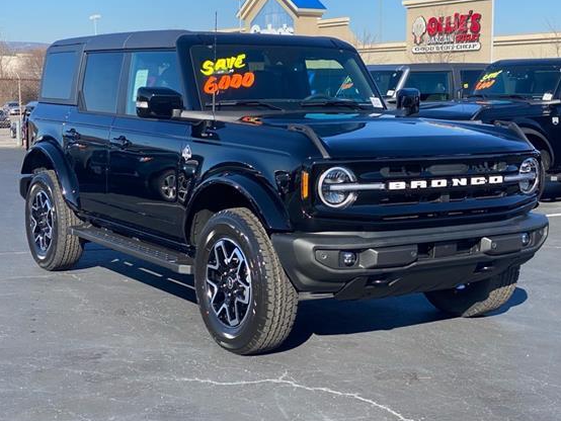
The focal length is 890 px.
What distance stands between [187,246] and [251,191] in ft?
3.42

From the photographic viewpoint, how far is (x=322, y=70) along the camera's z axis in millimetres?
6972

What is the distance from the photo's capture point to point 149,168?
6.37 metres

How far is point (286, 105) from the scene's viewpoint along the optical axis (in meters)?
6.43

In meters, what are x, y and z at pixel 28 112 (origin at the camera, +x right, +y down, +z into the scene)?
(-2.51, -0.97, 8.91)

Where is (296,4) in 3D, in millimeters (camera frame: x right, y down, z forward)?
(948, -12446, 53757)

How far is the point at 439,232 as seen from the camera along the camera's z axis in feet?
16.6

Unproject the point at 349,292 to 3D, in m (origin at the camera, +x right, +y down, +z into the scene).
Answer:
(0.39, 0.47, 5.04)

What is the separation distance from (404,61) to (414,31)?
1.97 meters

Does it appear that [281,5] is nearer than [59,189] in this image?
No

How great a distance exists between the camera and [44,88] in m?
8.63

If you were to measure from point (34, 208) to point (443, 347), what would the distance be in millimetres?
4311

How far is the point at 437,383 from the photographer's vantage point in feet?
16.3

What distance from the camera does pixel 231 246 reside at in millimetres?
5463

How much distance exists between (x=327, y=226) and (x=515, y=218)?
1.38 metres

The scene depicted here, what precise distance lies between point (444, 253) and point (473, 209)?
382mm

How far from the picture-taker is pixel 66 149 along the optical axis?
303 inches

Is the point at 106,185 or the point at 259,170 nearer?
the point at 259,170

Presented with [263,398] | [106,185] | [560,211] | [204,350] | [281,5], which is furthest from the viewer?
[281,5]

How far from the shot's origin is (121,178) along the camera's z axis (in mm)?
6749

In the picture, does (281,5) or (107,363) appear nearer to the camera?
(107,363)

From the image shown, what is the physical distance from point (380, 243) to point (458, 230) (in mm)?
583

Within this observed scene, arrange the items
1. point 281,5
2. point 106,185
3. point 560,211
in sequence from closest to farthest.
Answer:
point 106,185
point 560,211
point 281,5
